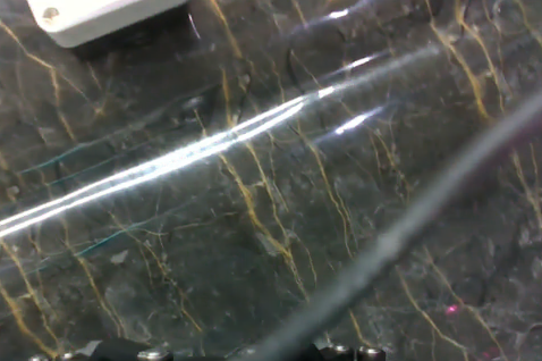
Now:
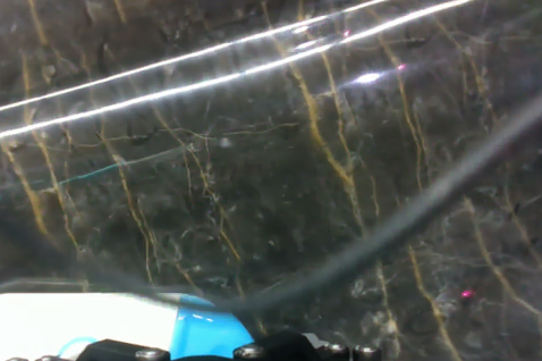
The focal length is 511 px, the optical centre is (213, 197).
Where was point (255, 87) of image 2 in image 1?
[197, 185]
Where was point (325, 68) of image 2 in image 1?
[255, 162]
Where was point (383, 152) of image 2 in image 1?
[314, 227]
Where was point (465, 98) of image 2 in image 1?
[379, 172]
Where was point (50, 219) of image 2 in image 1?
[30, 320]
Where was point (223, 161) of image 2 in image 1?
[177, 251]
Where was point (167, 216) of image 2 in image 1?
[133, 303]
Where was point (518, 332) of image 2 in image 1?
out of view
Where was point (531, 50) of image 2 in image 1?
[432, 123]
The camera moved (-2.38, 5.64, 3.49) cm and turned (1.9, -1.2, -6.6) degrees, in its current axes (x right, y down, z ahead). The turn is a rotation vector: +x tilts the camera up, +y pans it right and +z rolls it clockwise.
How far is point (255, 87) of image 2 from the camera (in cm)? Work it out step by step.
Match in image 1: (197, 185)
Lens distortion: small
Corrected for the turn = (197, 185) rotated by (-1.9, 1.2, 6.6) degrees = (208, 201)
Parallax in y = 201 - 87 = 114 px
Pixels from centre = 201 - 197 = 4 px
Depth = (focal length * move down - pixels from centre * move ahead) / parallax = (511 * 5.64 - 4 * 3.49) / 114 = (2882.04 - 13.96) / 114 = 2868.08 / 114 = 25.2 cm
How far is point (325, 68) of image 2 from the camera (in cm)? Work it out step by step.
Match in image 1: (255, 162)
Lens distortion: small
Corrected for the turn = (255, 162) rotated by (-1.9, 1.2, 6.6) degrees = (268, 185)
Parallax in y = 185 - 68 = 117 px
Pixels from centre = 185 - 197 = -12 px
Depth = (focal length * move down - pixels from centre * move ahead) / parallax = (511 * 5.64 - (-12) * 3.49) / 117 = (2882.04 - (-41.88)) / 117 = 2923.92 / 117 = 25.0 cm
